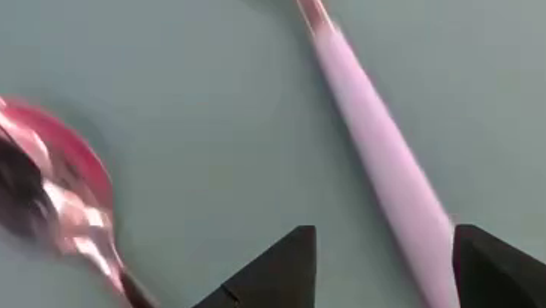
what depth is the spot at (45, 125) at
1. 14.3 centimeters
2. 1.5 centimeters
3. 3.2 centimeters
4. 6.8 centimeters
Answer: 1. 14.3 centimeters
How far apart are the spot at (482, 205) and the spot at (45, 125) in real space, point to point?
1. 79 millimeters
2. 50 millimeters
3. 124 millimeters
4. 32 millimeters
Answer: 3. 124 millimeters
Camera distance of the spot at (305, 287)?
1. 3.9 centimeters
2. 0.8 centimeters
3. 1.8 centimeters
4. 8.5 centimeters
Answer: 4. 8.5 centimeters
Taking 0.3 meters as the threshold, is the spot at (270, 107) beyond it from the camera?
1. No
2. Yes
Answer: 1. No
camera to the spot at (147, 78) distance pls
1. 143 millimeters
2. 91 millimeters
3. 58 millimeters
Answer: 1. 143 millimeters
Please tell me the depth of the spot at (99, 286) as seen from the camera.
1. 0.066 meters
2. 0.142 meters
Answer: 2. 0.142 meters
